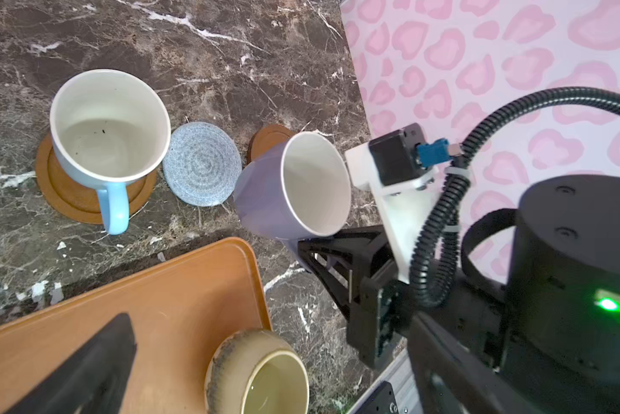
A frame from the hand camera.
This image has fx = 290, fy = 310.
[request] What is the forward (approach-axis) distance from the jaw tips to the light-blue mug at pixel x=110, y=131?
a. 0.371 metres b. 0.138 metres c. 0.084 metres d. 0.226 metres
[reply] d. 0.226 metres
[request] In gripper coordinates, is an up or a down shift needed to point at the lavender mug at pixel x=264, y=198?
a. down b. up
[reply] a. down
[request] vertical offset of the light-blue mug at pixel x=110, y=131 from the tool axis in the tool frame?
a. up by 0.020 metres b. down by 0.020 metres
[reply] b. down by 0.020 metres
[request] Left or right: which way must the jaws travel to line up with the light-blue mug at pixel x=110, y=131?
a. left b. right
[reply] a. left
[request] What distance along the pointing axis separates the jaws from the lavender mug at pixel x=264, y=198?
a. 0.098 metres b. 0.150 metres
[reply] b. 0.150 metres
